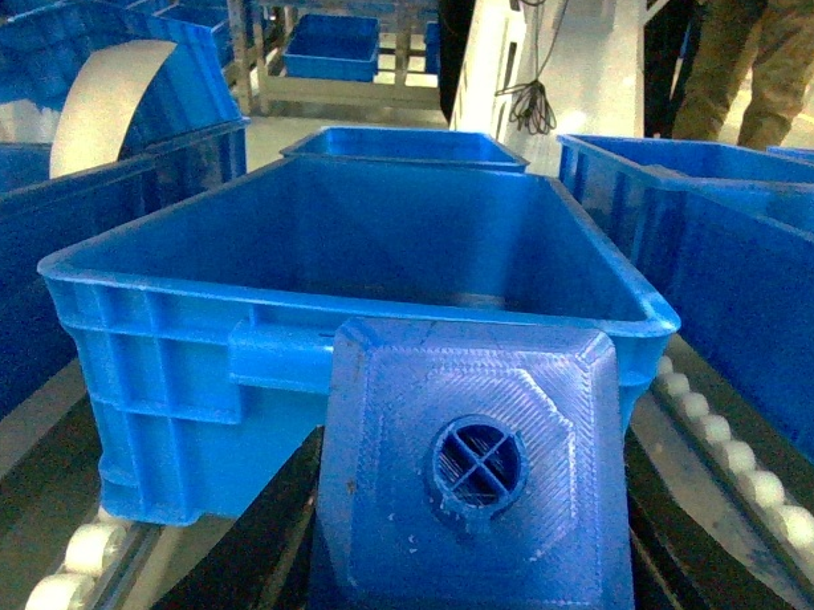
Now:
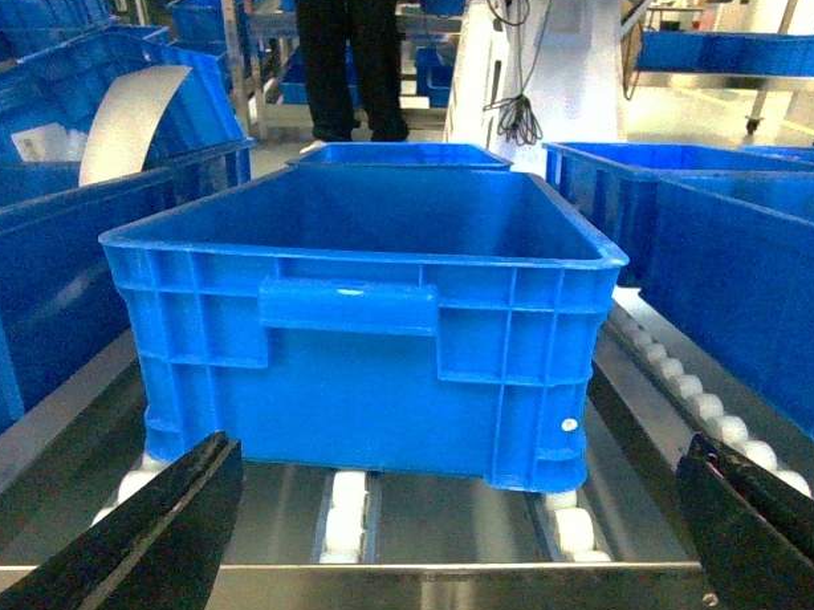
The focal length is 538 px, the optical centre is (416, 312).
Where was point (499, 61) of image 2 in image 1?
[514, 43]
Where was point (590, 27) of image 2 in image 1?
[613, 10]
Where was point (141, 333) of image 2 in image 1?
[92, 375]
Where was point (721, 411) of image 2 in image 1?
[753, 464]
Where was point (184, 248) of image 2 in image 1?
[139, 286]
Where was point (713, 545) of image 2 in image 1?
on the gripper
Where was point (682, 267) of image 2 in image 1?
[710, 289]
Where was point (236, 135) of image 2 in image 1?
[231, 115]
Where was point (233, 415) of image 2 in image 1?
[203, 471]
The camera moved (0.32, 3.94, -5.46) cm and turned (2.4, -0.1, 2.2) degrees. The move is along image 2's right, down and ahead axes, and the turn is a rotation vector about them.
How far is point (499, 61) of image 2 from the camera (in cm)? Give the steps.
In image 1: (514, 43)
Lens distortion: small
With the camera's turn undone = (514, 43) rotated by (-2.4, 0.1, -2.2) degrees = (503, 67)
Disparity in y = 67 - 61 = 6 px, too small to triangulate
Depth ~ 140.7 cm
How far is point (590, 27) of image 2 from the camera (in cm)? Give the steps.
In image 1: (613, 10)
Lens distortion: small
With the camera's turn undone = (613, 10) rotated by (-2.4, 0.1, -2.2) degrees = (599, 32)
Disparity in x = 599 - 590 = 9 px, too small to triangulate
Depth ~ 137.9 cm
